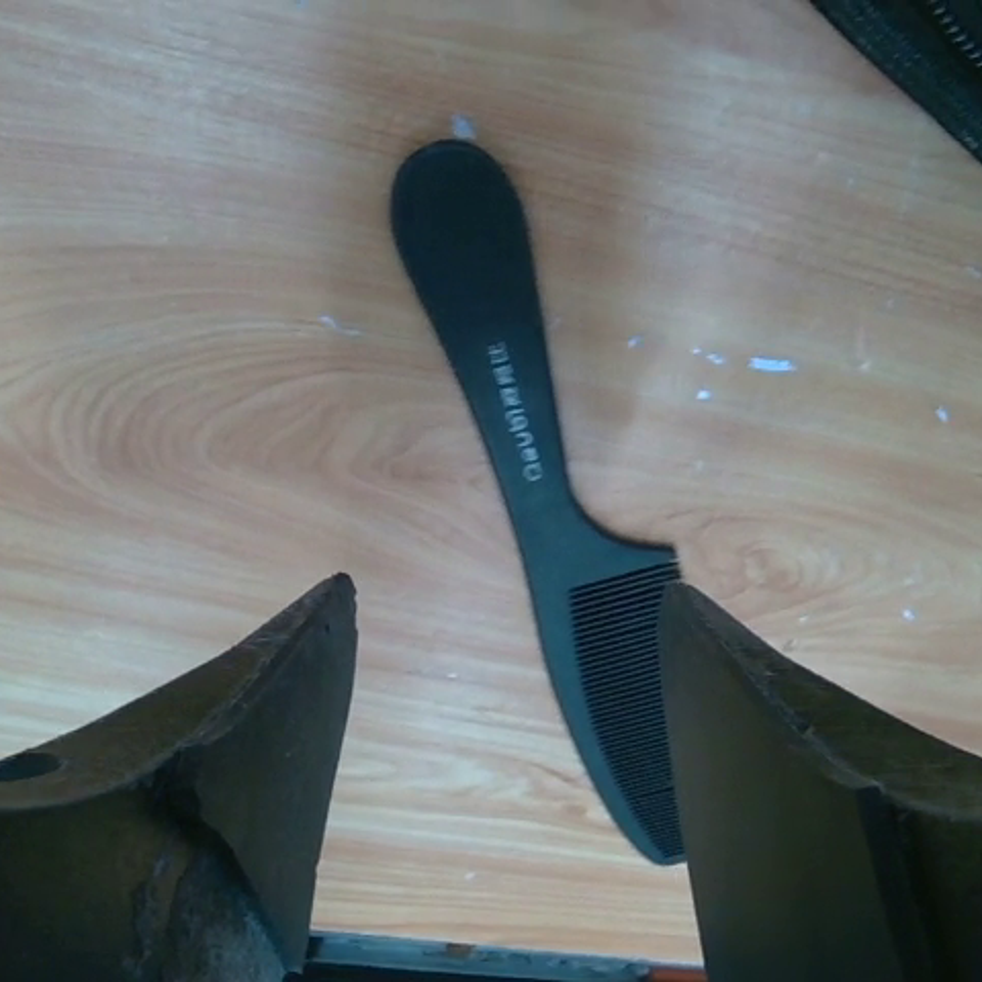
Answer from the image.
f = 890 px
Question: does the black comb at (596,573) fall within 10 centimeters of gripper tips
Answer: Yes.

